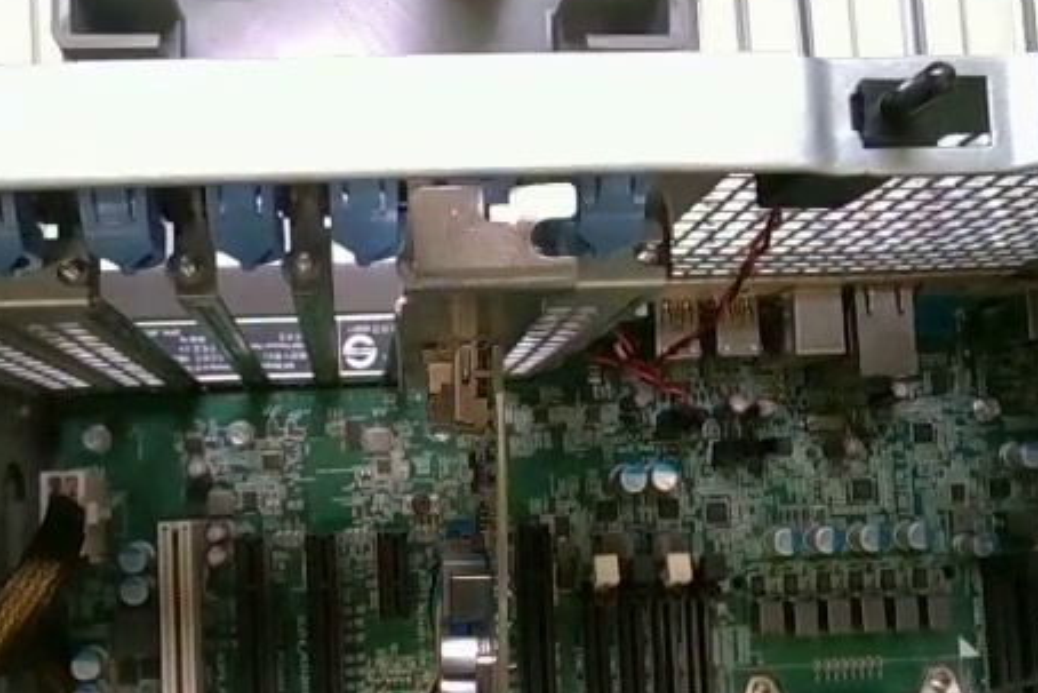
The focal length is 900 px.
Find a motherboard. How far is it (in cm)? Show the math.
Pixel: (762, 545)
Endpoints: (96, 562), (986, 642)
Span in pixels = √((986 − 96)² + (642 − 562)²) = 894 px
Real span ≈ 27.0 cm
Distance from the camera = focal length × real span / span in pixels = 900 × 27.0 / 894 = 27.2 cm
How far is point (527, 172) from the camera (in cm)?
12.1
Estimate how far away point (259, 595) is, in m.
0.261
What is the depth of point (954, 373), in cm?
27.7
